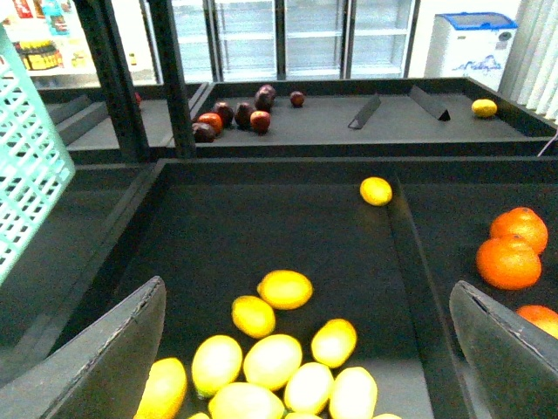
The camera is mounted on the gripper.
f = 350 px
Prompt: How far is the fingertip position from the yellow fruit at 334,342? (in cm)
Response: 44 centimetres

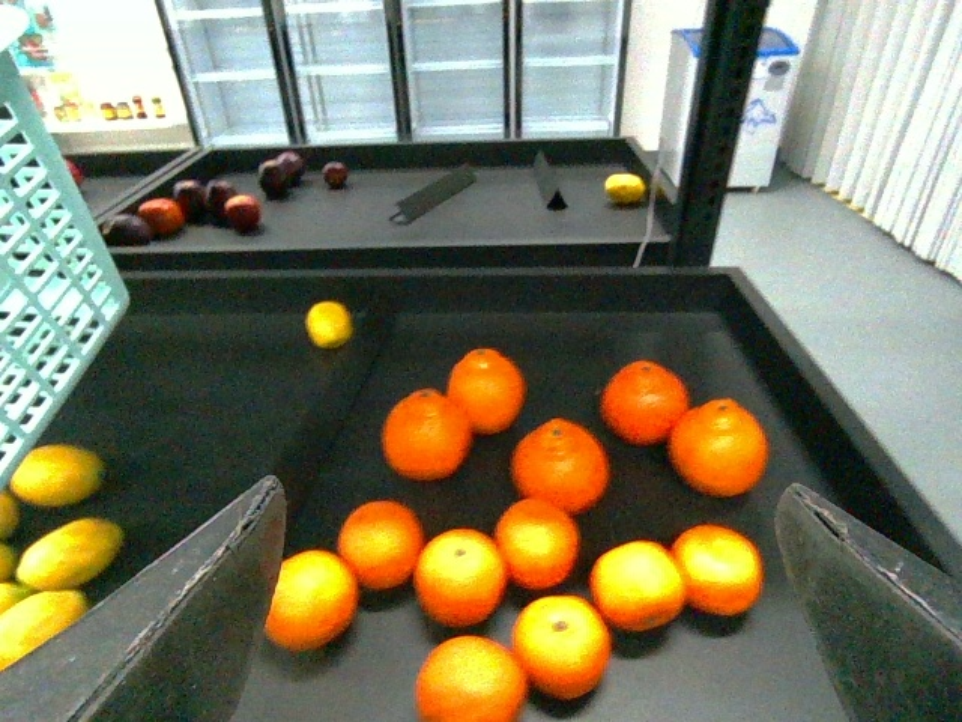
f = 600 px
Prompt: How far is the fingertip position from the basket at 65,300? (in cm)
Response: 42 centimetres

